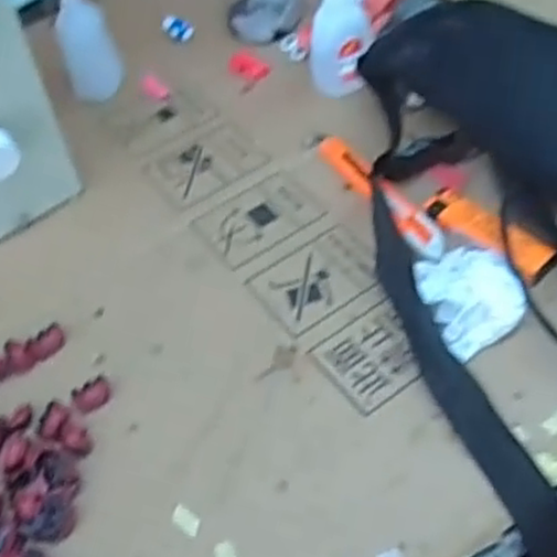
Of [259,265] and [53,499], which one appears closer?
[53,499]

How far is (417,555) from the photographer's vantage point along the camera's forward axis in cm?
37.2

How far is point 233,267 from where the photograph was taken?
484mm

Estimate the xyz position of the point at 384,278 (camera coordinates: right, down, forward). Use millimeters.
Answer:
(59, 0, 454)

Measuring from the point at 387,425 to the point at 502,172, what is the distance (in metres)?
0.172

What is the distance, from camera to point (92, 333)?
46.3 centimetres

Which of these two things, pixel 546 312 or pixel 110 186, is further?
pixel 110 186

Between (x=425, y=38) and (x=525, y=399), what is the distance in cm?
25.1

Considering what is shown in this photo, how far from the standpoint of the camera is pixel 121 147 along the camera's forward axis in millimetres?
551

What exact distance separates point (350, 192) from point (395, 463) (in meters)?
0.179

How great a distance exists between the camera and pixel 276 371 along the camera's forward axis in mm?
437

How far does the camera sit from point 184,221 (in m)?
0.507

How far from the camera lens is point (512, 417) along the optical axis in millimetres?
406

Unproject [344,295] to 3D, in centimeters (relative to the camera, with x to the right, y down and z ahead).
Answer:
(3.8, 0.9, 46.3)

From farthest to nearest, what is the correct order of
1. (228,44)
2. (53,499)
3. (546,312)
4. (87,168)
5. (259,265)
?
(228,44), (87,168), (259,265), (546,312), (53,499)

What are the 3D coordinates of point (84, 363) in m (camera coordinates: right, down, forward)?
(-0.104, 0.045, 0.451)

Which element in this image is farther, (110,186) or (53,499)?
(110,186)

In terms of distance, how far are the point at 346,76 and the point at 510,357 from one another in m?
0.230

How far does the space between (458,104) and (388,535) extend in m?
0.272

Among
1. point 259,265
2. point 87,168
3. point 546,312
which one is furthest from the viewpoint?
point 87,168

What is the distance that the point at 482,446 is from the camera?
0.395m

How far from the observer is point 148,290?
0.477 metres

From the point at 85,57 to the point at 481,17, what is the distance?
0.268m
